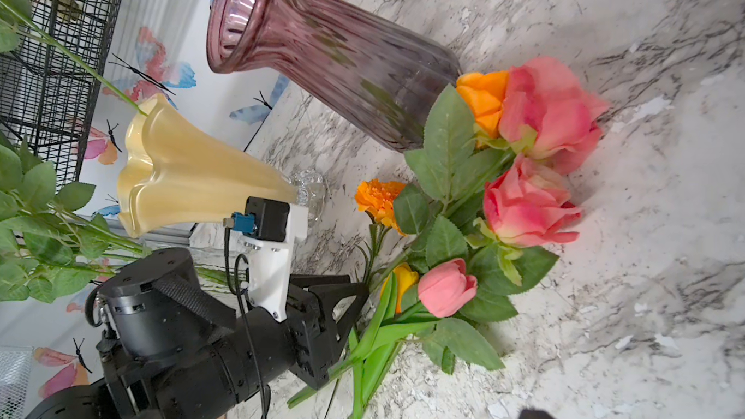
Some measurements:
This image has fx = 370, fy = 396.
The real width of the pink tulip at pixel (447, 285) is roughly 0.038 meters.
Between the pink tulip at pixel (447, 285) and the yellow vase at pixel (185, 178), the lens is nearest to the pink tulip.
